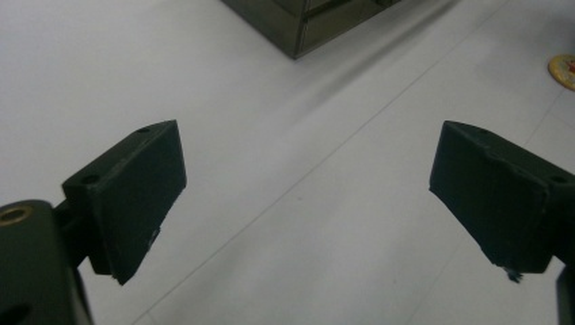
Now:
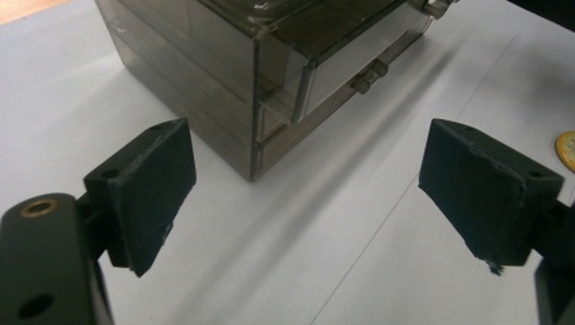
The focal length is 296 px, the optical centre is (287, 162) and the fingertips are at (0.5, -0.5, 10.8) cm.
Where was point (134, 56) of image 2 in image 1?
out of view
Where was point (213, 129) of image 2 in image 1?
[269, 7]
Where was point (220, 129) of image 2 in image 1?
[276, 7]
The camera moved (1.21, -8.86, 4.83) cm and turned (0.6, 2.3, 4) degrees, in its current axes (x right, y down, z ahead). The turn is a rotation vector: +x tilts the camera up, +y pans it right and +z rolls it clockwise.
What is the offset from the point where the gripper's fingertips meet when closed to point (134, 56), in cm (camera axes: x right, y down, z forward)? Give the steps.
Match in image 1: out of view, so can't triangulate
Depth by eye ≈ 18.3 cm
Right of the camera ≈ -9.6 cm
Down from the camera ≈ -6.7 cm
Offset = (right, down, depth) - fingertips = (-9.6, -6.7, 18.3) - (0.5, -0.5, 10.8) = (-10.1, -6.2, 7.5) cm
Between the fingers? no
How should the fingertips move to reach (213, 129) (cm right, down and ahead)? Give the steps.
Match in image 1: (269, 7)
Lens distortion: small
With the camera's turn undone = (269, 7) rotated by (-0.6, -2.3, -4) degrees = (247, 12)
Disparity in y = 12 - 129 = -117 px
Pixels from centre = 12 - 162 = -150 px
Depth = (focal length · move down - pixels from centre · move ahead) / disparity = (296 · (-8.86) - (-150) · 4.83) / (-117) = (-2622.56 - (-724.5)) / (-117) = -1898.06 / (-117) = 16.2 cm
Right of the camera = (x - centre x) · depth / focal length = (213 - 287) · 16.2 / 296 = -4.0 cm
Down from the camera = (y - centre y) · depth / focal length = (129 - 162) · 16.2 / 296 = -1.8 cm
Offset = (right, down, depth) - fingertips = (-4.0, -1.8, 16.2) - (0.5, -0.5, 10.8) = (-4.5, -1.3, 5.4) cm
Between the fingers? no
